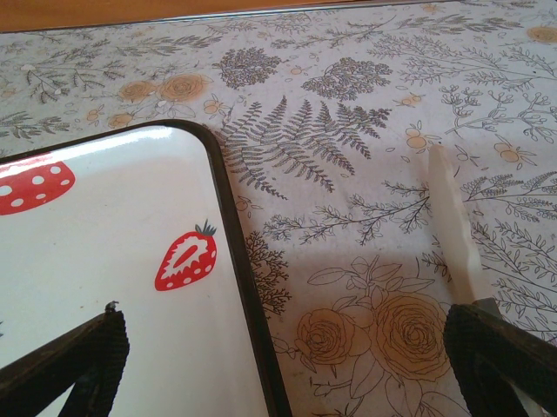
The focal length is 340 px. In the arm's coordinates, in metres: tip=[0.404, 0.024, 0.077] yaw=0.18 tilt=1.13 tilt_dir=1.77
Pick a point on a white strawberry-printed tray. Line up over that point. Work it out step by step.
White strawberry-printed tray: pixel (110, 217)
Spot straight below the gripper: (295, 378)
Error right in the image ≈ -0.109 m
Error up in the image ≈ 0.090 m
Image right, in the arm's axes = (cos(yaw), sin(yaw)) = (cos(0.18), sin(0.18)) = (0.984, 0.179)
Image up, in the arm's axes = (-sin(yaw), cos(yaw)) = (-0.179, 0.984)
Move = error right × image right + error up × image up = -0.109 × (0.984, 0.179) + 0.090 × (-0.179, 0.984) = (-0.123, 0.069) m
New position = tip + move = (0.404, 0.024) + (-0.123, 0.069) = (0.281, 0.093) m
Distance to move = √((-0.123)² + 0.069²) = 0.141 m
Lined up before moving (within 0.02 m)? 0.141 ≥ 0.02, so no
